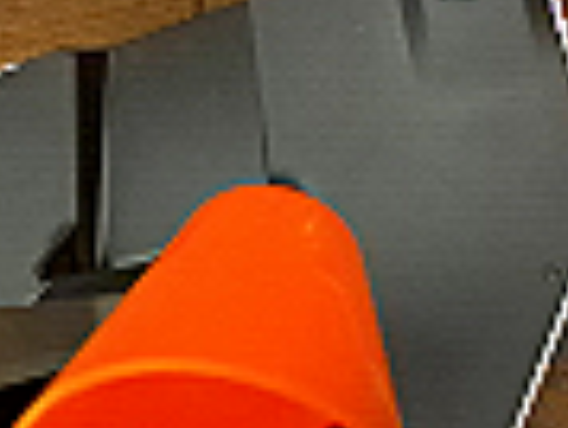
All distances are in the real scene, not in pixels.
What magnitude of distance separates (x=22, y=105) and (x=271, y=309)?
0.541 metres

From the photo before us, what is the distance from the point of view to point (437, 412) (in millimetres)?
373

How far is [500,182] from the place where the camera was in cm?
38.7

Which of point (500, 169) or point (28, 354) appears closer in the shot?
point (28, 354)

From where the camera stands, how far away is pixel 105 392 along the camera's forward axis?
0.119 m

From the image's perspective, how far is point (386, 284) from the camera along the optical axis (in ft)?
1.332

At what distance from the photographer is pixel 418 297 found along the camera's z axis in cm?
39.5

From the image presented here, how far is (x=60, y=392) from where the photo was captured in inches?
4.06

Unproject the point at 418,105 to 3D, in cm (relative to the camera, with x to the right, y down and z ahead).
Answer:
(9.8, -7.9, 41.7)

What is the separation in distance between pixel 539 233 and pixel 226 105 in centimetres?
28.6

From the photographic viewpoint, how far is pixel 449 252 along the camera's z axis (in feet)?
1.289

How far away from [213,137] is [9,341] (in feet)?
1.034

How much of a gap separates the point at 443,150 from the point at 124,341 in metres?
0.337

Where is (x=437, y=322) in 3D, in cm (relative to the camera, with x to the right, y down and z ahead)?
(10.2, 7.2, 38.7)

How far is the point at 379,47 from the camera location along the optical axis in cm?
43.4

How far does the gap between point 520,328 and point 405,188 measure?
12.0cm

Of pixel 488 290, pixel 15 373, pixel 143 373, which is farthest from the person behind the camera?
pixel 488 290

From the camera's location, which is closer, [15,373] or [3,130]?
[15,373]

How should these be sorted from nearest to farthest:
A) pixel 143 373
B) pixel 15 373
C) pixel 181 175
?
pixel 143 373 → pixel 15 373 → pixel 181 175

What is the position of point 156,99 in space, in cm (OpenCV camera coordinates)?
(-12.4, -11.3, 56.0)

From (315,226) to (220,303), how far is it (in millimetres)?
60

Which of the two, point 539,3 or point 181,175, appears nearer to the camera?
point 539,3

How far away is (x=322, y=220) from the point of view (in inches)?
7.13
